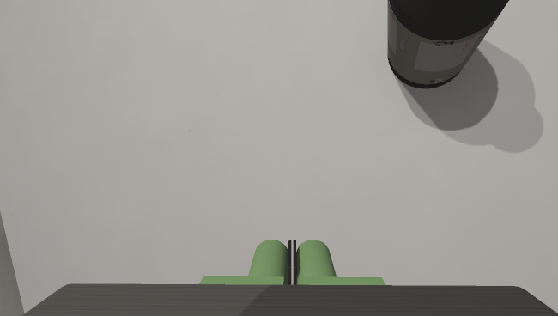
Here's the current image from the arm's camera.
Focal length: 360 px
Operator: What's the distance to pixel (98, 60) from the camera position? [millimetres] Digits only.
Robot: 397
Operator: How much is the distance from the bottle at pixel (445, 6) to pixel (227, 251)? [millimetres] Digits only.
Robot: 267
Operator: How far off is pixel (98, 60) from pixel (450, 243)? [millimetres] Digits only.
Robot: 391
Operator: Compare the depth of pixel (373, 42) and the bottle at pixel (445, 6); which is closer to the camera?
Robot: bottle at pixel (445, 6)
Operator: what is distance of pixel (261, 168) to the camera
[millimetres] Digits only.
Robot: 336
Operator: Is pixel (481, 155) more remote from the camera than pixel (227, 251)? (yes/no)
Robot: No.
